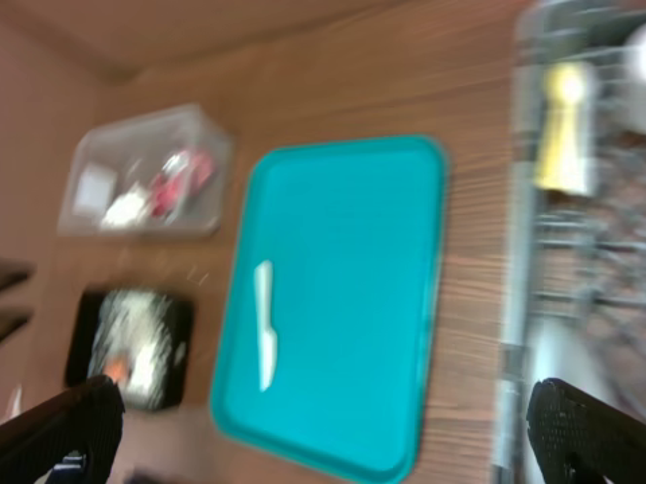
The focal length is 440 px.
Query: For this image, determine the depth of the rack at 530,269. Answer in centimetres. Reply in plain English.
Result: Looking through the camera, the rack at 530,269 is about 38.4 cm away.
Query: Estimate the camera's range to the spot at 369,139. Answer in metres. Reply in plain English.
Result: Relative to the camera, the spot at 369,139 sits at a depth of 0.600 m.
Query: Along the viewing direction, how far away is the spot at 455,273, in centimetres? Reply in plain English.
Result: Along the camera's viewing axis, the spot at 455,273 is 49.5 cm out.
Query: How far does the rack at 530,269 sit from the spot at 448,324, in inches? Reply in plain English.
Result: The rack at 530,269 lies at a distance from the spot at 448,324 of about 5.1 in.
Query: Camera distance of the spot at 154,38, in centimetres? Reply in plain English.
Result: The depth of the spot at 154,38 is 84.6 cm.
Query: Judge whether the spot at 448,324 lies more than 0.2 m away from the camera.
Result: Yes
